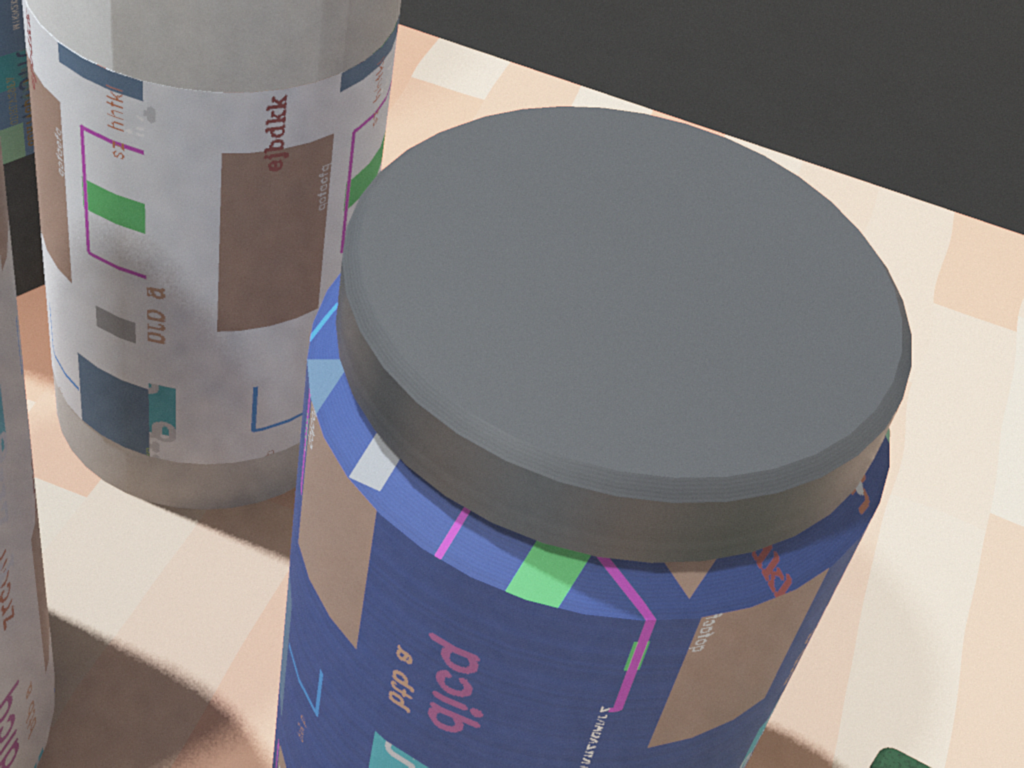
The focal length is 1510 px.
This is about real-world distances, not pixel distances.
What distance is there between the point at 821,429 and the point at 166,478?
0.585 feet

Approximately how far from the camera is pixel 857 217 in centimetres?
43.8

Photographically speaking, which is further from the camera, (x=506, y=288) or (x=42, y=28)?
(x=42, y=28)

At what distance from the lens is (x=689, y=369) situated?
0.183 meters

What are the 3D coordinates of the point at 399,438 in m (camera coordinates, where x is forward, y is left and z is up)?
(0.181, 0.014, -0.007)

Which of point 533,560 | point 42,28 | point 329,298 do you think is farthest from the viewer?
point 42,28

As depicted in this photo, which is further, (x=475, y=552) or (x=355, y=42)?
(x=355, y=42)

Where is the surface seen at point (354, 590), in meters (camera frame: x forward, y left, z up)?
(0.200, 0.021, -0.027)

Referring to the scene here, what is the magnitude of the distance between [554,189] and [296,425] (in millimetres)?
131

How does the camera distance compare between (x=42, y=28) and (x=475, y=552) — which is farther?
(x=42, y=28)

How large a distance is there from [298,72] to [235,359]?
6.6cm

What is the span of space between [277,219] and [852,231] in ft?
0.366

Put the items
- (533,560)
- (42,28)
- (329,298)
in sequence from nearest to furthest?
(533,560) → (329,298) → (42,28)

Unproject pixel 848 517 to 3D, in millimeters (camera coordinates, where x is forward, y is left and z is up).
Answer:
(194, -43, -17)

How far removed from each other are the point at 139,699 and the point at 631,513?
6.08 inches

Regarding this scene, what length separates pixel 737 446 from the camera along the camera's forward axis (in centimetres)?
17.5

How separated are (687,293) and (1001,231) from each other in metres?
0.282

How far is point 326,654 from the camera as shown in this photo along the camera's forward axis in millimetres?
216

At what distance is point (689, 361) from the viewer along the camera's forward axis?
7.23 inches

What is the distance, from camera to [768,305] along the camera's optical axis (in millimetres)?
193

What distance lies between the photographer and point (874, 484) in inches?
7.87

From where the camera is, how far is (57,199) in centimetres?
28.0

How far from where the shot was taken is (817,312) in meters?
0.194
